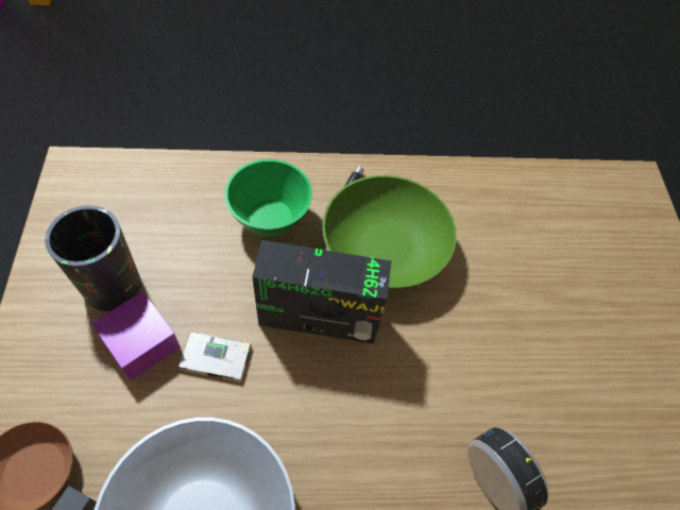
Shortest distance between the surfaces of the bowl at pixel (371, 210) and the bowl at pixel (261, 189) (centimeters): 2
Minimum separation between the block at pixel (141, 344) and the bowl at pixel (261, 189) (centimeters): 14
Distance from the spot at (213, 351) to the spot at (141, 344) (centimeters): 8
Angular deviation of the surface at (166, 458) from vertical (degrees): 52
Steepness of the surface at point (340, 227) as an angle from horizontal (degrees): 42
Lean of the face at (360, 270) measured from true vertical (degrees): 90
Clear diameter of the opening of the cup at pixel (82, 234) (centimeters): 7
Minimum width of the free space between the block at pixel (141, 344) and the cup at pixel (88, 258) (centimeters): 2
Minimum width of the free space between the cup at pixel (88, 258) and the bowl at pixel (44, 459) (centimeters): 14
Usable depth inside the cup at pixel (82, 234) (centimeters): 11
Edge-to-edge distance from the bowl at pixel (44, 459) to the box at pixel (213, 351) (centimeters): 13
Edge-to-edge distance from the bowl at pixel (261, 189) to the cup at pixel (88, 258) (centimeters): 12
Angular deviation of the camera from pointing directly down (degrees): 31
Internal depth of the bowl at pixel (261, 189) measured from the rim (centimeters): 5
